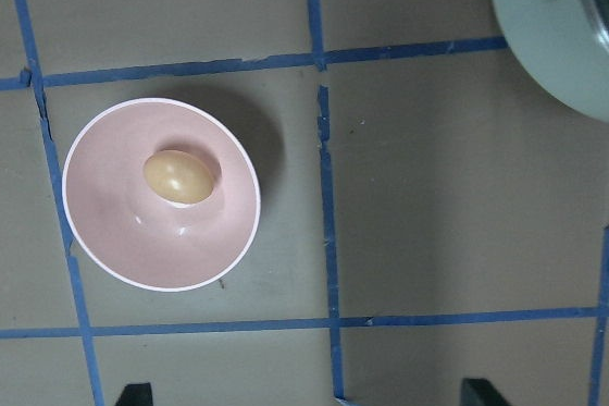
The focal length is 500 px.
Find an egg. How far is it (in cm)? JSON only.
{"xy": [179, 179], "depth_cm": 40.0}
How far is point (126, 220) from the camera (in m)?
0.396
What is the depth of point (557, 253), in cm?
42.0
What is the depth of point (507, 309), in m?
0.438
